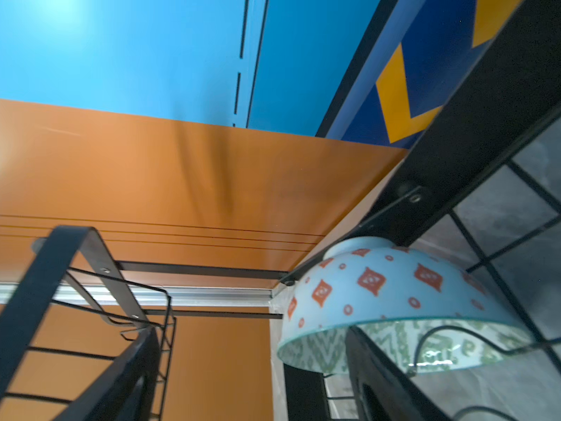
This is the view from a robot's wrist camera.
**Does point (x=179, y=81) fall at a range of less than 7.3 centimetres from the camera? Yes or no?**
no

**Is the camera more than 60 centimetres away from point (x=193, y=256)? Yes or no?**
no

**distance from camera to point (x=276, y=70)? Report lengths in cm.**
16.7 centimetres

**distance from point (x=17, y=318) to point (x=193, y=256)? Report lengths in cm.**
39.0 centimetres

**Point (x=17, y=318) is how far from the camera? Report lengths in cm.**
8.8 centimetres

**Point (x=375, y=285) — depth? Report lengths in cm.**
10.7 centimetres

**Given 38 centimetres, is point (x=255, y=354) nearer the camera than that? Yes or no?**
no

